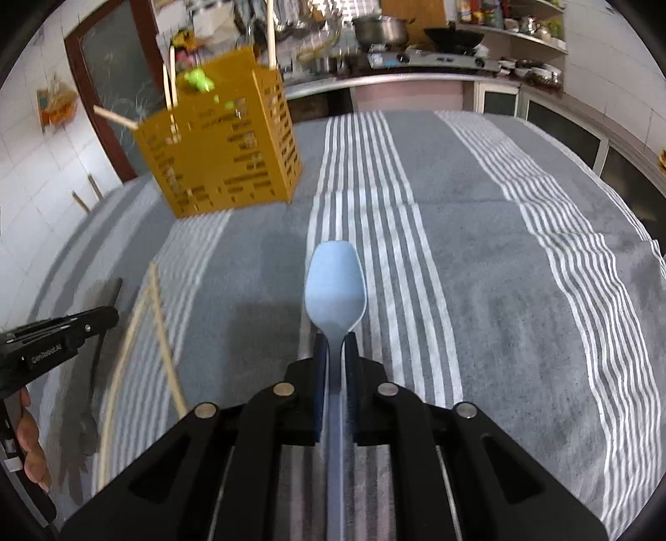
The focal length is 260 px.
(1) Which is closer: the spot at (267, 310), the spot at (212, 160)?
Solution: spot at (267, 310)
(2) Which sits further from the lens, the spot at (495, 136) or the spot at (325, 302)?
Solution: spot at (495, 136)
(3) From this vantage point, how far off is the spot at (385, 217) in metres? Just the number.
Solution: 0.19
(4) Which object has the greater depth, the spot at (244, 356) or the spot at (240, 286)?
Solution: spot at (240, 286)
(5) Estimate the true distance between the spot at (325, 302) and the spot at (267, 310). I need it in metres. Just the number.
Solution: 0.05
